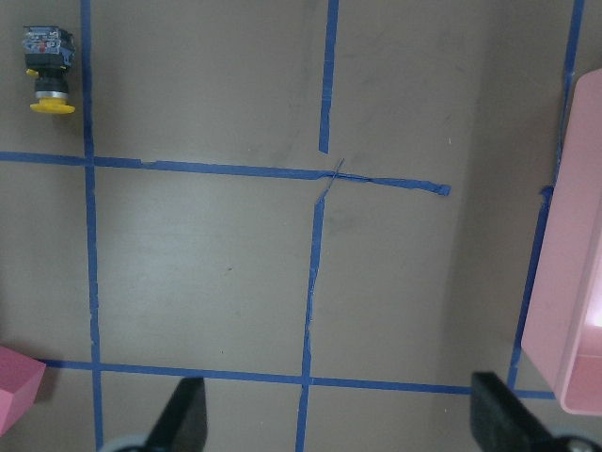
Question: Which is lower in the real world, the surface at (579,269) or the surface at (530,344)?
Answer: The surface at (530,344)

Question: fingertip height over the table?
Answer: 12.1 in

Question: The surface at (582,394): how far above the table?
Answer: 2.8 in

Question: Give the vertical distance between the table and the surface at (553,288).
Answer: 1.8 in

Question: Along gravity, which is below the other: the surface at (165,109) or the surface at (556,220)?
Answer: The surface at (165,109)

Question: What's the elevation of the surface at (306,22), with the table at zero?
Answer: 0.0 in

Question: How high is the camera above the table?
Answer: 17.9 in

